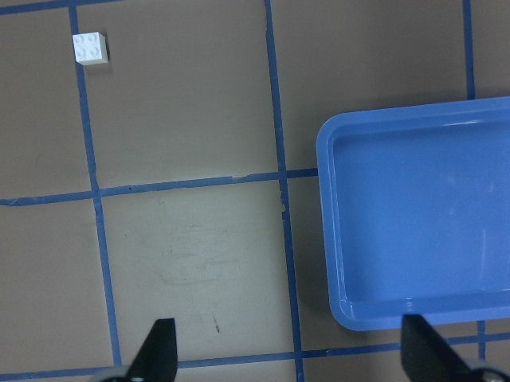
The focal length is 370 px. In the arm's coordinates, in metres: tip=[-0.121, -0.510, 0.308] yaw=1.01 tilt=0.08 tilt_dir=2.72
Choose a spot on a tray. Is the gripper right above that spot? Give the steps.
Tray: at (415, 177)
Going straight down, the gripper lands at: (271, 228)
Error right in the picture ≈ 0.182 m
Error up in the picture ≈ 0.061 m
Picture right, in the arm's axes = (cos(yaw), sin(yaw)) = (cos(1.01), sin(1.01)) = (0.532, 0.847)
Picture up, in the arm's axes = (-sin(yaw), cos(yaw)) = (-0.847, 0.532)
Move = error right × picture right + error up × picture up = 0.182 × (0.532, 0.847) + 0.061 × (-0.847, 0.532) = (0.045, 0.187) m
Goal = tip + move = (-0.121, -0.510) + (0.045, 0.187) = (-0.076, -0.323) m
Distance to move = √(0.045² + 0.187²) = 0.192 m
Lined up (within 0.02 m)? 0.192 ≥ 0.02, so no
